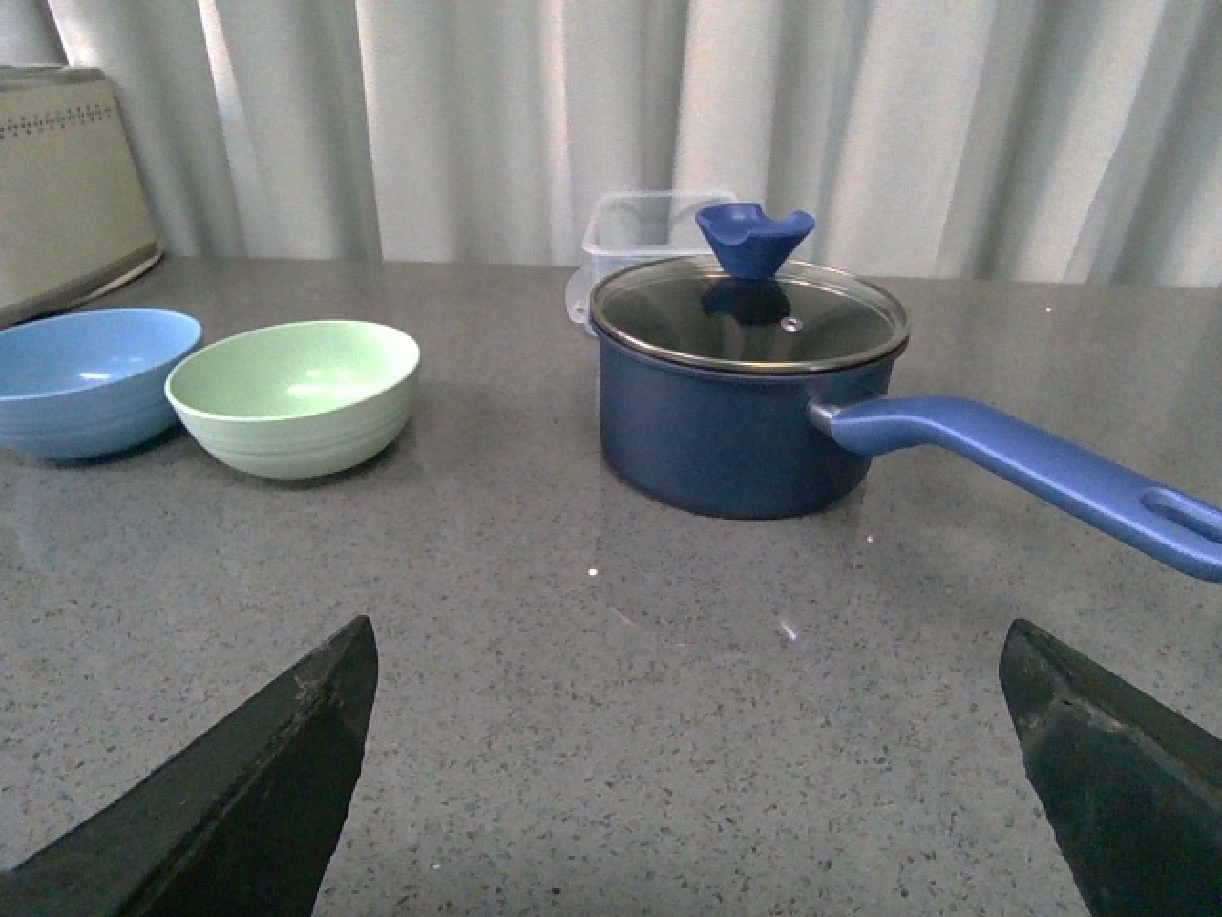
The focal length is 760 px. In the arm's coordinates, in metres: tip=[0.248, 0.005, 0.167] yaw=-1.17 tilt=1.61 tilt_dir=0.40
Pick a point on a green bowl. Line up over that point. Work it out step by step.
Green bowl: pixel (291, 425)
Where the gripper would land: below the picture
Error right in the picture ≈ -0.167 m
Error up in the picture ≈ 0.257 m
Picture right, in the arm's axes = (cos(yaw), sin(yaw)) = (cos(-1.17), sin(-1.17)) = (0.390, -0.921)
Picture up, in the arm's axes = (-sin(yaw), cos(yaw)) = (0.921, 0.390)
Move = error right × picture right + error up × picture up = -0.167 × (0.390, -0.921) + 0.257 × (0.921, 0.390) = (0.172, 0.254) m
Goal = tip + move = (0.248, 0.005) + (0.172, 0.254) = (0.420, 0.259) m
Distance to move = √(0.172² + 0.254²) = 0.307 m
Lined up to begin with (within 0.02 m)? 0.307 ≥ 0.02, so no
